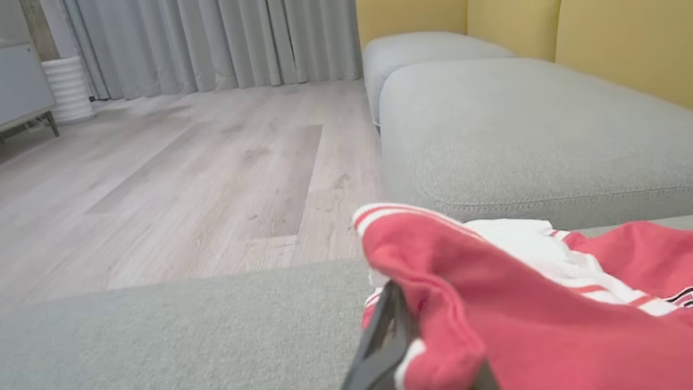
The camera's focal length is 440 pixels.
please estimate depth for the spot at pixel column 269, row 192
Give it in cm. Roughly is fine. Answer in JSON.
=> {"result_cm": 153}
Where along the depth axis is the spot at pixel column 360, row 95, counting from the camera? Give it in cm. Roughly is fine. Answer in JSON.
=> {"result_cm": 285}
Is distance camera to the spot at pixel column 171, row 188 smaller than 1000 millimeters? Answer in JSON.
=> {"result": false}
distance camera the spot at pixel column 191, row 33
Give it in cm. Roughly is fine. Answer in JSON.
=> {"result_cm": 348}
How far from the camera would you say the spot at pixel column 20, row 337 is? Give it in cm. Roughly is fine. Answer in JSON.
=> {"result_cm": 32}
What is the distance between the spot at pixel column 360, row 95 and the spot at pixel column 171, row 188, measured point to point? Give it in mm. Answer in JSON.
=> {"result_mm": 1499}
